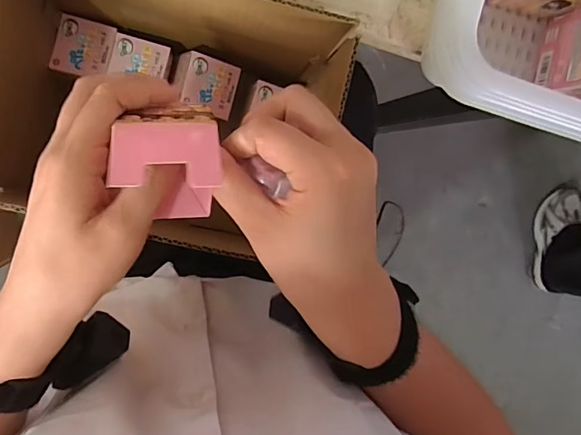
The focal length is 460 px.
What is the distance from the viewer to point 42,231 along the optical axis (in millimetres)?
242

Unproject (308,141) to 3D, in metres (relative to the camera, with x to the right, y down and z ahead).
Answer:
(0.009, -0.041, 0.248)

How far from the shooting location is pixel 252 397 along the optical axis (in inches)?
12.27

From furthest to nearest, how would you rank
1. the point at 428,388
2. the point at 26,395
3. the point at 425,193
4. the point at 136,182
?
the point at 425,193
the point at 428,388
the point at 26,395
the point at 136,182

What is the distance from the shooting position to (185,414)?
11.47 inches

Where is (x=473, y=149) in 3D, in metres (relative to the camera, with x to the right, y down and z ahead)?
(0.468, -0.178, 1.239)

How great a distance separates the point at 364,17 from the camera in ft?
1.40

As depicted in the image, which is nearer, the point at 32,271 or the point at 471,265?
the point at 32,271

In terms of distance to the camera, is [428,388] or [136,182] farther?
[428,388]

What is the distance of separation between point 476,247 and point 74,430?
47.37 inches

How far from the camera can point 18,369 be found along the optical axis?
26.1cm

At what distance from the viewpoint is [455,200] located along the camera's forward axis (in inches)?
50.51

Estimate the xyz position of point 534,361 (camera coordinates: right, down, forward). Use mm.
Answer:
(675, 401, 1377)

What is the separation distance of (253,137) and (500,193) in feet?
3.71

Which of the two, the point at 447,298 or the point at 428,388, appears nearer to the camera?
the point at 428,388

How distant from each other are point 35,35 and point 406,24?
34.5 cm

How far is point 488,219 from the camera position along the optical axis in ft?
4.19

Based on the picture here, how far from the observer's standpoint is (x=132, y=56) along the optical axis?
466 mm

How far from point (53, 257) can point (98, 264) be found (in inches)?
0.94

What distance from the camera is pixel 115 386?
0.32m

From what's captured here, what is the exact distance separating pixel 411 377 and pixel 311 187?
19.6 cm

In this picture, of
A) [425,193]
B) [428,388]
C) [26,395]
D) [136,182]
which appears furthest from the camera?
[425,193]

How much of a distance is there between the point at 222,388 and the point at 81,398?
0.313ft
